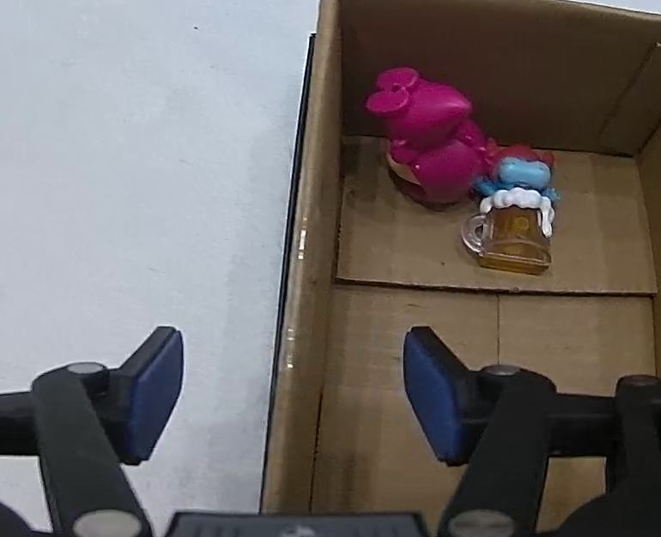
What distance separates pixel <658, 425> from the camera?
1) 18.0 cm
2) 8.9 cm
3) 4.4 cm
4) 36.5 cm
2) 8.9 cm
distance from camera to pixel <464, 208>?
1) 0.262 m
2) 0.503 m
1) 0.262 m
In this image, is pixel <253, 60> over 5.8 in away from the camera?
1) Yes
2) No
1) Yes
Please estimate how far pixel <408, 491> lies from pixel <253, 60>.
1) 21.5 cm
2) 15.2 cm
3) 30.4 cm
1) 21.5 cm
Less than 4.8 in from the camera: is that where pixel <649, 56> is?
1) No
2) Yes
1) No
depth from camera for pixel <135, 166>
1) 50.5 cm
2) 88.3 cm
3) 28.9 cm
3) 28.9 cm
